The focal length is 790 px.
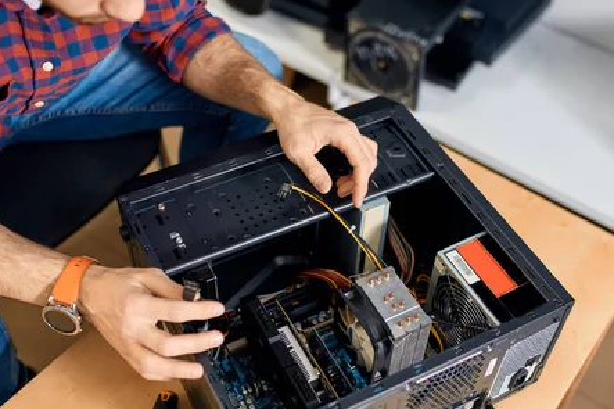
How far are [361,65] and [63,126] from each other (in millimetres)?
600

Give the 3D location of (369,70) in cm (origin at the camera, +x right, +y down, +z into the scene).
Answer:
(12, -26, 154)

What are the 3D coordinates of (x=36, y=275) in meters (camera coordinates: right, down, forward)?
(-0.31, 0.08, 0.91)

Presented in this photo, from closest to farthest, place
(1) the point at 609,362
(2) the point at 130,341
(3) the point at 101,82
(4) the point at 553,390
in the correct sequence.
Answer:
(2) the point at 130,341 < (4) the point at 553,390 < (3) the point at 101,82 < (1) the point at 609,362

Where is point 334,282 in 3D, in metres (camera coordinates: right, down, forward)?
(0.03, 0.09, 0.93)

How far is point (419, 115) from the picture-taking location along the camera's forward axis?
5.18ft

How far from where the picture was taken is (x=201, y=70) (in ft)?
3.84

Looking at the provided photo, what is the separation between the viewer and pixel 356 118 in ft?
3.45

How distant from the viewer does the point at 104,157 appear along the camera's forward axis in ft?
3.96

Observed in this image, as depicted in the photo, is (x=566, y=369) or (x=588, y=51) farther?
(x=588, y=51)

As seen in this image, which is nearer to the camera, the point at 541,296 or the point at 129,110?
the point at 541,296

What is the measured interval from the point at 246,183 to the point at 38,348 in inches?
28.6

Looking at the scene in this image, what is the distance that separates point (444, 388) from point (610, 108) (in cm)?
97

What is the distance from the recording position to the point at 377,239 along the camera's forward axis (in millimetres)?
1018

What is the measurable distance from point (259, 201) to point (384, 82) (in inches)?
26.4

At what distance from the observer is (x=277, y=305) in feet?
3.00

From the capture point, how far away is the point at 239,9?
1.68 m

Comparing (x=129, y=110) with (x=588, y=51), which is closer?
(x=129, y=110)

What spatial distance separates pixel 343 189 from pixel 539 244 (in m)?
0.37

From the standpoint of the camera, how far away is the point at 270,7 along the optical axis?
171 centimetres

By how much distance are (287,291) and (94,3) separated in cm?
41

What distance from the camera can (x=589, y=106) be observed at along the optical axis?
1.60m

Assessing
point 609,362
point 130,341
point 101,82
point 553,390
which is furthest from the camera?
point 609,362
